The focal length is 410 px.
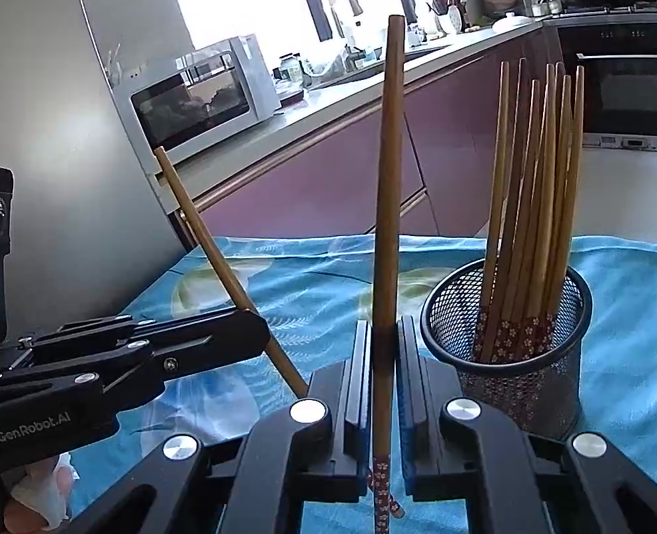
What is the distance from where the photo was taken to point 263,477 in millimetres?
66

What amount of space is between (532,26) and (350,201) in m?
1.524

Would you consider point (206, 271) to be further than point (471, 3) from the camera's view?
No

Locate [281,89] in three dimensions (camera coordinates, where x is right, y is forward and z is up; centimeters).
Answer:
(-18.1, 136.3, 63.0)

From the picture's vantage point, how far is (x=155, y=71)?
837 millimetres

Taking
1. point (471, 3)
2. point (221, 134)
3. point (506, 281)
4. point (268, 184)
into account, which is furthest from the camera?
point (471, 3)

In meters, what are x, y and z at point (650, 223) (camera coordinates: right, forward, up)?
(1.303, 1.282, 0.154)

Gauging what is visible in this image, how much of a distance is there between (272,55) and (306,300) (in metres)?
1.474

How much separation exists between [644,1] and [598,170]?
1.094 metres

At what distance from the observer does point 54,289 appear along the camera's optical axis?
0.544 m

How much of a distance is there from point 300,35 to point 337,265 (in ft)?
5.151

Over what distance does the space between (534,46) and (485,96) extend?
2.316 feet

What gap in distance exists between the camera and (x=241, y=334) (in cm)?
14.8

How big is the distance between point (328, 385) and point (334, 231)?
961mm

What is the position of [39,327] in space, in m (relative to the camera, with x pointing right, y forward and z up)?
(-0.465, 0.531, -0.105)

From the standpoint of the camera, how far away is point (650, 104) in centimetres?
153.4

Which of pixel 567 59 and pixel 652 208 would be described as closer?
pixel 652 208

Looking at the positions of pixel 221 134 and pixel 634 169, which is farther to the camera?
pixel 634 169

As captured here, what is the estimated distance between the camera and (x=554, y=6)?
1823 mm

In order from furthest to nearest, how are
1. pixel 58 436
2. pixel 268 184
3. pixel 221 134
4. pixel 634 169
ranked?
pixel 634 169, pixel 221 134, pixel 268 184, pixel 58 436

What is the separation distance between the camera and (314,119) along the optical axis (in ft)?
3.107

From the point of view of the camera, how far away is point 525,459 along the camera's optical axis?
63 mm

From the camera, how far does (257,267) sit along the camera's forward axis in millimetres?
537
